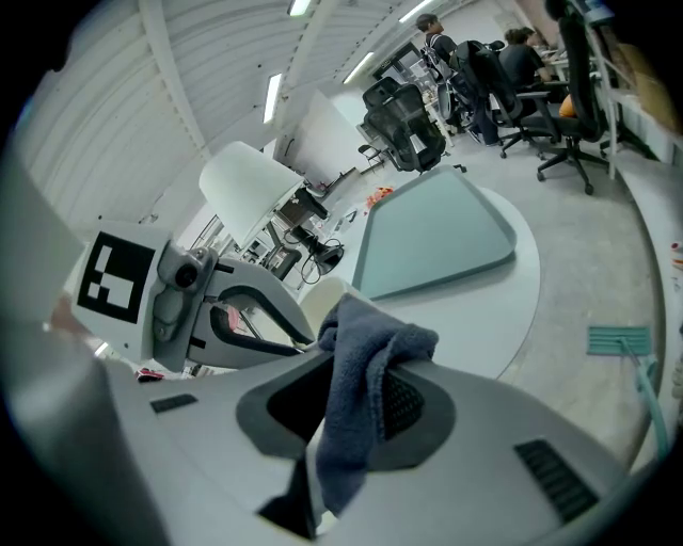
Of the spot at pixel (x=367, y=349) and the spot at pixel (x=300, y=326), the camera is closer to the spot at pixel (x=367, y=349).
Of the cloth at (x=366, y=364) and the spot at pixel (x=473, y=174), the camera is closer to the cloth at (x=366, y=364).
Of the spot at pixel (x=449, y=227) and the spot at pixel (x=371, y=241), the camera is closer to the spot at pixel (x=449, y=227).
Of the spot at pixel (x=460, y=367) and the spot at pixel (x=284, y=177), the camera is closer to the spot at pixel (x=460, y=367).
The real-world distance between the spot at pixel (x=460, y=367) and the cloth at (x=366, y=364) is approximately 102 millimeters.
